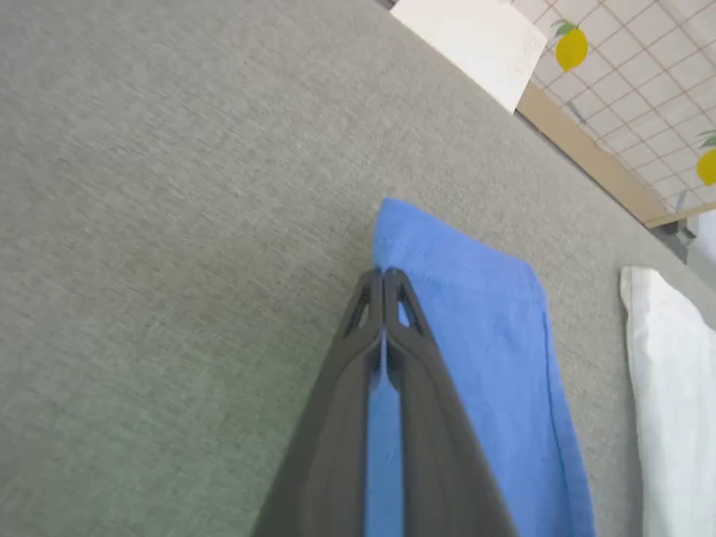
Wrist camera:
Q: Work out how far point (221, 464) is from the camera's viewpoint. Give it in inches.
A: 4.5
Q: Work out how far point (285, 281) is from the camera's viewpoint. Give it in inches.
A: 5.3
Q: Work out how far point (189, 127) is from the camera's viewpoint. Give it in inches.
A: 5.4
Q: Work out how far point (243, 183) is from the camera's viewpoint. Give it in inches.
A: 5.5
Q: Work out how far point (596, 380) is from the camera's viewpoint. Give it in inches.
A: 6.7
